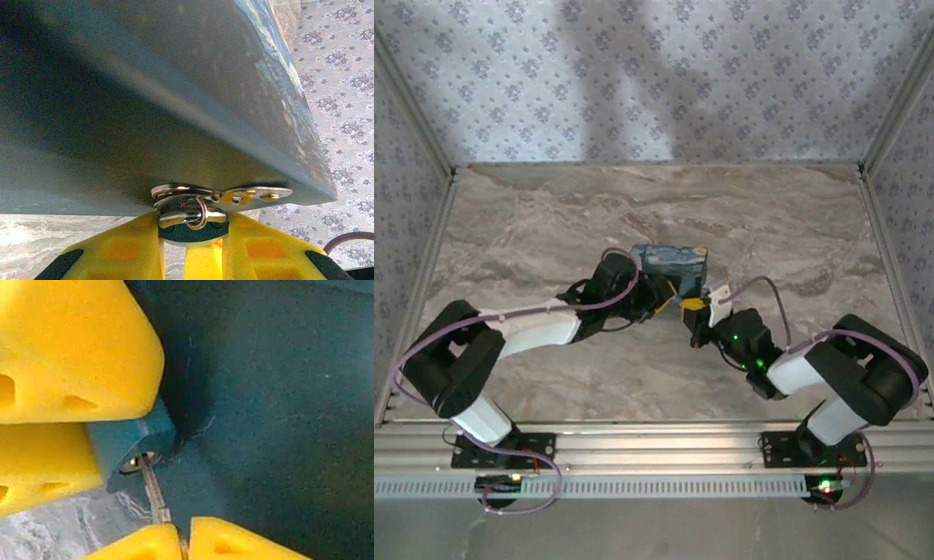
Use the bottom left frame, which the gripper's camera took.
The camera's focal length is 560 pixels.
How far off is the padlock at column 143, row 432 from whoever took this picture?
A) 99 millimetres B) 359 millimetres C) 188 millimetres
A
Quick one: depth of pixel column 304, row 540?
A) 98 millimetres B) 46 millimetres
A
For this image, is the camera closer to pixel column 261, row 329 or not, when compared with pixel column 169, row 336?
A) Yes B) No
A
